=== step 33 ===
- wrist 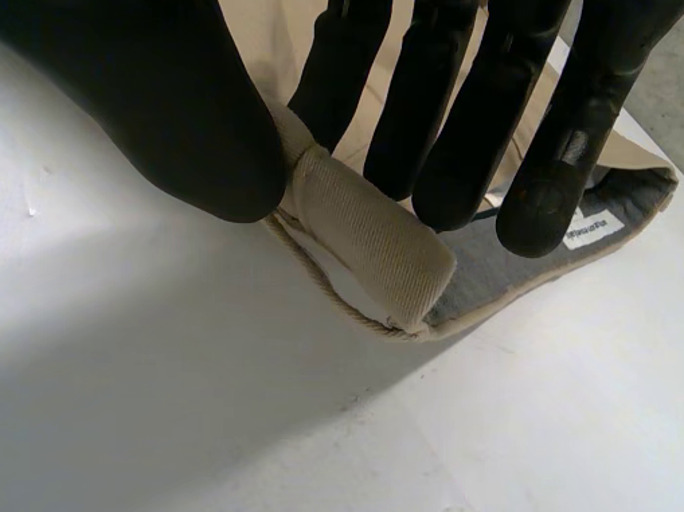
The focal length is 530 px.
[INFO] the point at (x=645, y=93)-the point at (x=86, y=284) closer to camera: The point at (x=86, y=284).
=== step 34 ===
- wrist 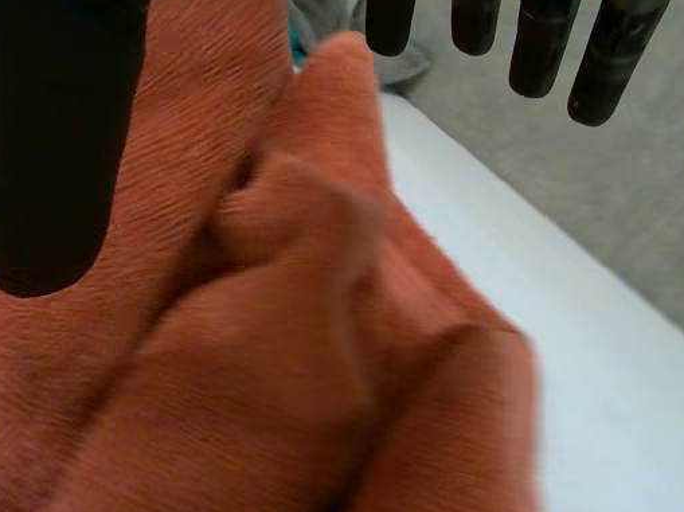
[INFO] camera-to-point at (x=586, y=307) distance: 17.2 inches.
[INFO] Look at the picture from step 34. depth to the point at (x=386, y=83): 29.0 inches.
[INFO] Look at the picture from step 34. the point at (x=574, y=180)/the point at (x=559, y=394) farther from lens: The point at (x=574, y=180).
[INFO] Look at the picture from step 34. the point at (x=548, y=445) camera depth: 10.2 inches.
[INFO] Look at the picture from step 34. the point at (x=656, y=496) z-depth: 10.4 inches.
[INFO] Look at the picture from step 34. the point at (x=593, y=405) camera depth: 12.2 inches.
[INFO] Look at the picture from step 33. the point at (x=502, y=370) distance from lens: 8.9 inches.
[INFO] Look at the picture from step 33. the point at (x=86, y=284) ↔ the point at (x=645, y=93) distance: 24.4 inches.
